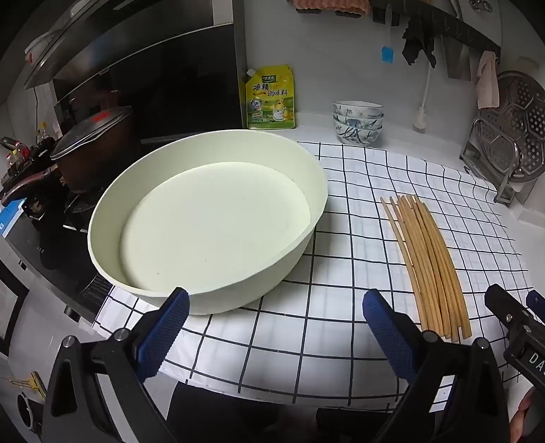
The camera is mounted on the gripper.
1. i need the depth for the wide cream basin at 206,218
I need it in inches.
10.4 inches
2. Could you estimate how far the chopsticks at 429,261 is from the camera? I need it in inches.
8.9 inches
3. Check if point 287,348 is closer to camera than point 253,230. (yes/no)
yes
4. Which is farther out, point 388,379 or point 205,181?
point 205,181
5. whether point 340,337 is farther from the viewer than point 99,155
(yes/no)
no
